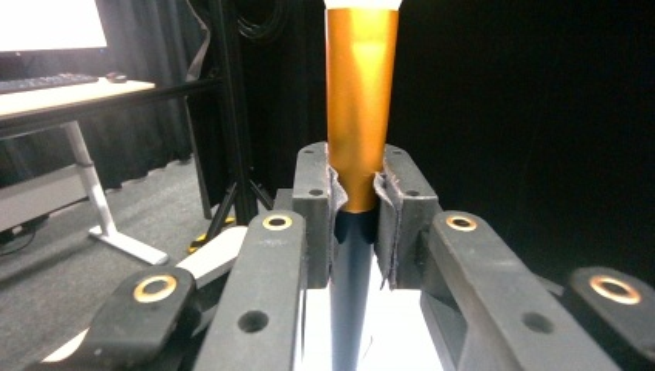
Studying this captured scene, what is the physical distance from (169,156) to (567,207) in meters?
2.296

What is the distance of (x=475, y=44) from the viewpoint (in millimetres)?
858

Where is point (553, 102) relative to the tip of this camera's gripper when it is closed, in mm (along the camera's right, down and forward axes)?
(548, -207, 709)

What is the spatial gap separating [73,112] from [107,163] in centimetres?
130.8

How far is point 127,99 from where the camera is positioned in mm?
979

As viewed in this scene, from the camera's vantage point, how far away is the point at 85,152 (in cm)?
139.3

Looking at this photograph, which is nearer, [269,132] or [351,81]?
[351,81]

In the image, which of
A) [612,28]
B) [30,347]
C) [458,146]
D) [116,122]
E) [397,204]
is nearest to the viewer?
[397,204]

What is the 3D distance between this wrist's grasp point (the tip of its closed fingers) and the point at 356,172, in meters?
0.015

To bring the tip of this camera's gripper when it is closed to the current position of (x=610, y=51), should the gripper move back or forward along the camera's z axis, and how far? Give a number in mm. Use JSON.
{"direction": "forward", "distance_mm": 619}

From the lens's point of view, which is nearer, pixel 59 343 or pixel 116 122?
pixel 59 343

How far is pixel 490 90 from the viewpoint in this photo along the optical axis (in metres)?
0.881

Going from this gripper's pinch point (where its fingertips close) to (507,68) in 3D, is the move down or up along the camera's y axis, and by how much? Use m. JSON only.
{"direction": "up", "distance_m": 0.299}

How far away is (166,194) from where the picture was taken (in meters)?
2.091

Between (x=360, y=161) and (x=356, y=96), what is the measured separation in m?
0.019

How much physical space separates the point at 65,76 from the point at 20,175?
21.98 inches

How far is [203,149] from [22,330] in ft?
2.902

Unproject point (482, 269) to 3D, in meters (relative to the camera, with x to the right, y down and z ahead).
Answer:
(0.028, 0.015, 0.061)

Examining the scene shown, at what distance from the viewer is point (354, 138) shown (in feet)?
0.310

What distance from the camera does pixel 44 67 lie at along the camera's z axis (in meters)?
1.505

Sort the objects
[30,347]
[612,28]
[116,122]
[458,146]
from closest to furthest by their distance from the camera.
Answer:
[612,28]
[458,146]
[30,347]
[116,122]

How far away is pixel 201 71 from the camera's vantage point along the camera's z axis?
1233mm

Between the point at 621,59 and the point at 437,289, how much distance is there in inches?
37.04

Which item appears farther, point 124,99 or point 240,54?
point 240,54

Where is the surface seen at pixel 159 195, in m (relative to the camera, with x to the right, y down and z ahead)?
(-1.037, 0.060, 2.063)

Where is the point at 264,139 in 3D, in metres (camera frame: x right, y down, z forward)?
(-0.245, -0.180, 1.312)

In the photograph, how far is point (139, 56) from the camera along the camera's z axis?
6.362 feet
